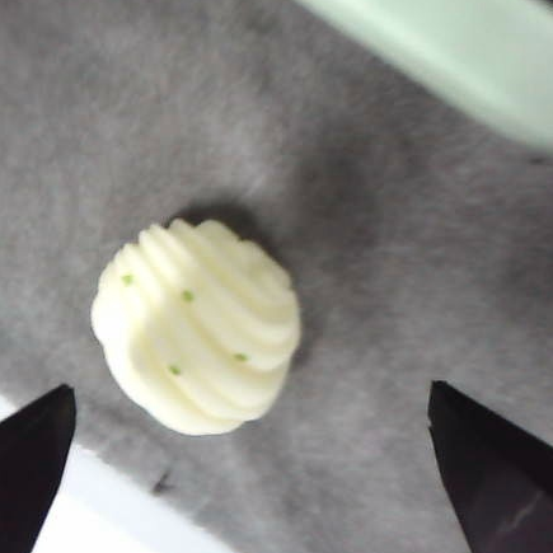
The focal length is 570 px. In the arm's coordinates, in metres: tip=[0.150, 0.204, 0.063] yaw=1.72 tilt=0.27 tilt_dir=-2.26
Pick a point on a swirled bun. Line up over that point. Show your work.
Swirled bun: pixel (198, 328)
Where the gripper would land: (267, 377)
Gap right in the image ~ -0.016 m
Gap up in the image ~ 0.013 m
Image right, in the arm's axes = (cos(yaw), sin(yaw)) = (cos(1.72), sin(1.72)) = (-0.149, 0.989)
Image up, in the arm's axes = (-sin(yaw), cos(yaw)) = (-0.989, -0.149)
Move = gap right * image right + gap up * image up = -0.016 * (-0.149, 0.989) + 0.013 * (-0.989, -0.149) = (-0.010, -0.018) m
Goal = tip + move = (0.150, 0.204) + (-0.010, -0.018) = (0.140, 0.186) m
Length of the move = sqrt((-0.010)**2 + (-0.018)**2) = 0.021 m
Lined up already (within 0.02 m)? 0.021 >= 0.02, so no
